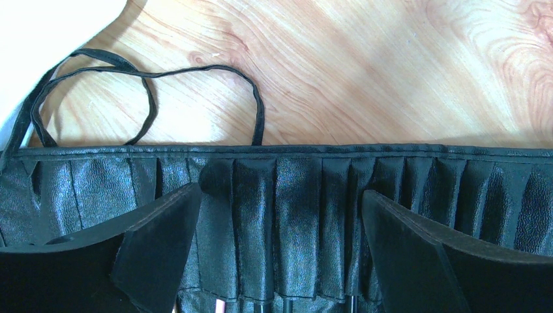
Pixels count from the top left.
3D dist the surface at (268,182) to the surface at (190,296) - 8.3 cm.
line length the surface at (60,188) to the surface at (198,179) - 7.2 cm.
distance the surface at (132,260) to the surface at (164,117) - 8.7 cm.
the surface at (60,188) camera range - 14.5 cm.
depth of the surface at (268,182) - 14.1 cm.
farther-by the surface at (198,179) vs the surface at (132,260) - 6.4 cm.
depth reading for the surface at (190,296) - 16.0 cm.
